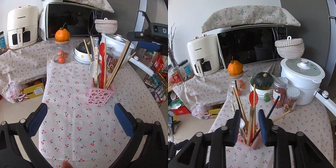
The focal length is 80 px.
Depth to the dark pumpkin at [263, 80], please.
42.0 centimetres
Which one's nearer, the point at [199, 88] or the white pot at [302, 76]?
the white pot at [302, 76]
distance from camera to the point at [219, 72]?
58.3 centimetres
Depth estimate for the point at [221, 68], please.
61.1 centimetres
The point at [244, 73] is how far from the camera?
47.3 centimetres
Tell me which of the point at [186, 69] and the point at [296, 25] sits nearer to the lens.
the point at [296, 25]
